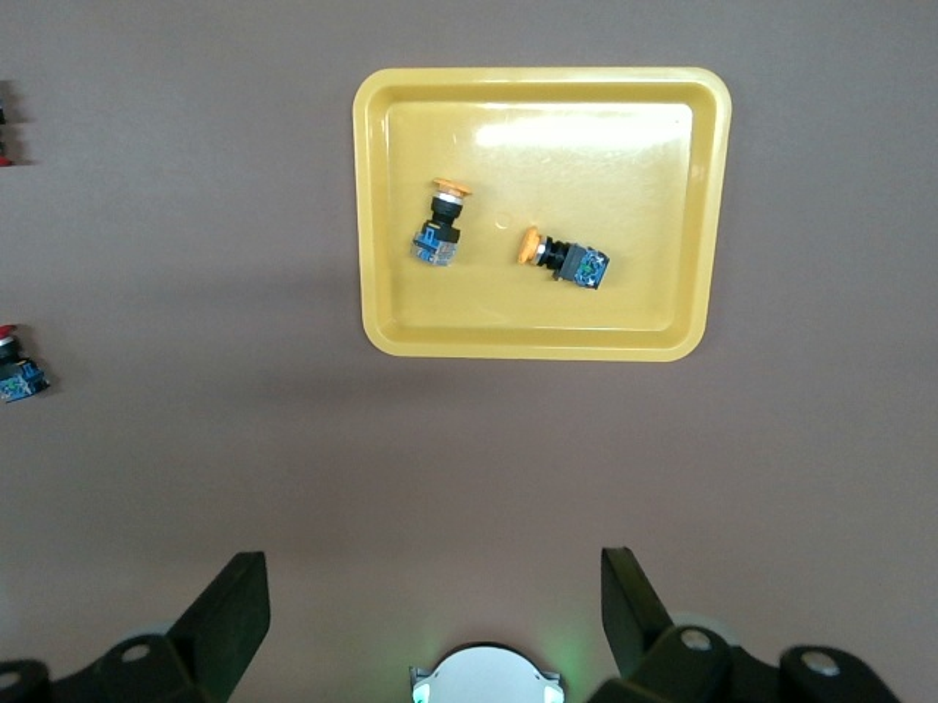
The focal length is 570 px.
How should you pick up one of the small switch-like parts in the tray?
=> Grip its body gently from above.
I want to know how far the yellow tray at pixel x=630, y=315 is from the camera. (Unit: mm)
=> ~567 millimetres
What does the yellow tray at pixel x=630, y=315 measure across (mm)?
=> ~328 millimetres
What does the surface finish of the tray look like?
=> The tray has a smooth, glossy finish that reflects a bright patch of light.
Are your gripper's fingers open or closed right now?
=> My gripper is open, with its two fingers spread wide apart.
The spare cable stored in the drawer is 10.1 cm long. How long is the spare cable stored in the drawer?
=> 10.1 cm
